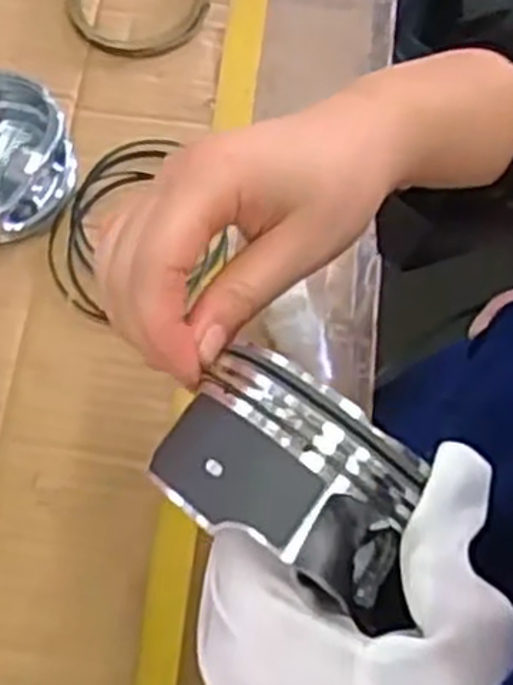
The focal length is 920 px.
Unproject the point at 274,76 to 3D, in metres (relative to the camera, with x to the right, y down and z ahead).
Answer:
(0.012, -0.164, 0.554)

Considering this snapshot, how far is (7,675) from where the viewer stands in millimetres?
440

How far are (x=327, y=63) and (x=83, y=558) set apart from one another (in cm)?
31.9

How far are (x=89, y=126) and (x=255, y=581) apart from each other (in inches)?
13.40

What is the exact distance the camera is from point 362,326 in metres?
0.520

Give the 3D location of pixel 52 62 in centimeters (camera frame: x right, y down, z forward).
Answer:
(-12.5, -17.1, 53.8)

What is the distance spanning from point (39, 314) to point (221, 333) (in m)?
0.223

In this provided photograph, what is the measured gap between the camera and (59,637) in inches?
17.64

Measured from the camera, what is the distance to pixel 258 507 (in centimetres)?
25.3

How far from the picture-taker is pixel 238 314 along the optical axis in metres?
0.297

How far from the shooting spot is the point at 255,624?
26.1cm

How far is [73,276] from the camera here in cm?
49.6

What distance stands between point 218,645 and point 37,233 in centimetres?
29.5

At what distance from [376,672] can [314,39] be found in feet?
1.358

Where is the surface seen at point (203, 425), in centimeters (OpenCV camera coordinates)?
(-1.6, 2.2, 27.0)

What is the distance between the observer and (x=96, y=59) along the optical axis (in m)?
0.539

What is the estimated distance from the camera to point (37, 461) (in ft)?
1.535
